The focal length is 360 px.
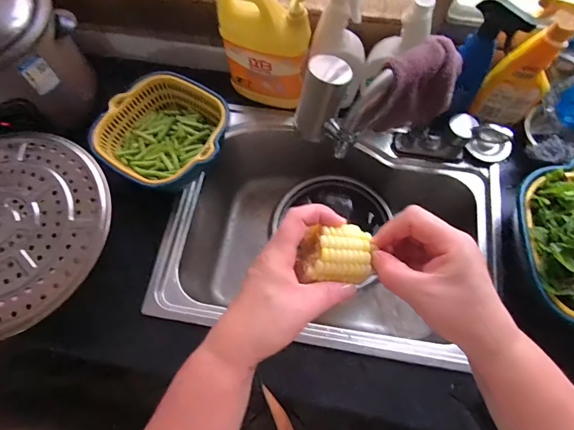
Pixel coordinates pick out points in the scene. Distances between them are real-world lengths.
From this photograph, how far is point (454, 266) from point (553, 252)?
0.345m

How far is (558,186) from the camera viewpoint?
54.9 cm

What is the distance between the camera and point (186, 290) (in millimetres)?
621

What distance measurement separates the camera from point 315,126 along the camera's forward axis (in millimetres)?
507

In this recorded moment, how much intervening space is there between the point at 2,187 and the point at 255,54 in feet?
1.469

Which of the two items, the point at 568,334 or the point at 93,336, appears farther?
the point at 93,336

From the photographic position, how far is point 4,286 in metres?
0.499

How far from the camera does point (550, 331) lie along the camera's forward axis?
60.1 centimetres

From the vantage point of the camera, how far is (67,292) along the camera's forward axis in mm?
502

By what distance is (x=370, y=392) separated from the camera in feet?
1.784

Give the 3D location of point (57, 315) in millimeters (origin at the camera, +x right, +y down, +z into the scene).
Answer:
(-420, 185, 664)

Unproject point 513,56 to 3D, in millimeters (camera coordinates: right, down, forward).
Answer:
(361, -254, 578)

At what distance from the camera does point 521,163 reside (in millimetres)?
652

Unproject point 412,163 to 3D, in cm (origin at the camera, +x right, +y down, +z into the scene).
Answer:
(24.0, -9.9, 69.4)

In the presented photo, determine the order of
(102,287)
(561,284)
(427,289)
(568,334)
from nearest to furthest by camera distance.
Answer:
(427,289), (561,284), (568,334), (102,287)

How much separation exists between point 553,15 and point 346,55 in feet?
0.953

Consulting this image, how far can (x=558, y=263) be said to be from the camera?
51.0cm

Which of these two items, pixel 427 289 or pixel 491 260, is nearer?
pixel 427 289

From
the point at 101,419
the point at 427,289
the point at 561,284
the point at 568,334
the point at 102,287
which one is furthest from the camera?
the point at 102,287

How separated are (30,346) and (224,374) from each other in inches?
22.30

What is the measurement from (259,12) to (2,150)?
0.464 meters

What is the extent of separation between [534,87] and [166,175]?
63.9cm

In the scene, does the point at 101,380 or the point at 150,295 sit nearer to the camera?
the point at 150,295
